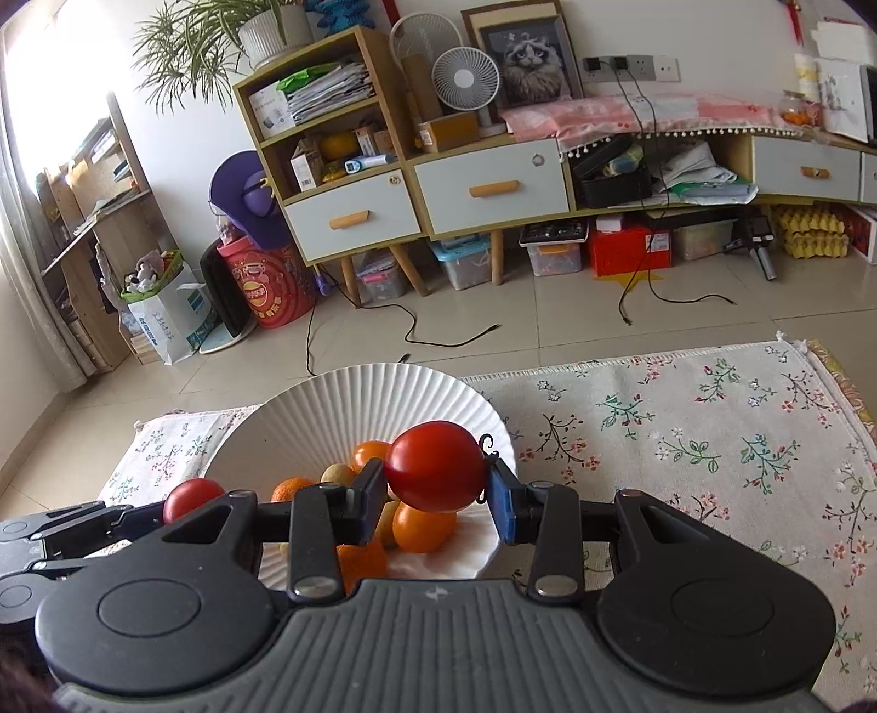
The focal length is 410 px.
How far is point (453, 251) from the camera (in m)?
1.093
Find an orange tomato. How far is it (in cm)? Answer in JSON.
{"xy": [418, 531], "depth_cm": 19.2}
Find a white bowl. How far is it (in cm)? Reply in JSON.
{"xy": [308, 429], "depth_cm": 29.3}
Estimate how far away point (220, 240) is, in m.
1.254
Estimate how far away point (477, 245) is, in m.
1.074
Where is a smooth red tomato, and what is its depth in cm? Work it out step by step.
Pixel: (433, 466)
Edge pixels: (433, 421), (437, 511)
Span in pixels = sqrt((437 - 433)^2 + (511 - 421)^2) = 90 px
Real span ≈ 3.0 cm
Distance from the camera = focal length * real span / span in pixels = 410 * 3.0 / 90 = 13.7 cm
